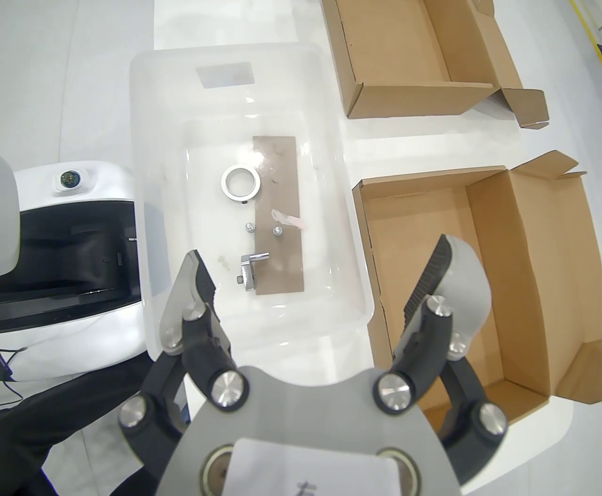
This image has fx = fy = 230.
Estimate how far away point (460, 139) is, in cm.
36.8
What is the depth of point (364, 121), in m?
0.343
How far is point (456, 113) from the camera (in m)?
0.369
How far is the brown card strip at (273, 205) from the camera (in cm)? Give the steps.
True size ≈ 21.7 cm
Edges: (270, 136), (279, 293)
Apparent size = √((279 − 270)² + (293 − 136)²) = 157 px
Distance = focal length × true size / apparent size = 230 × 21.7 / 157 = 31.8 cm
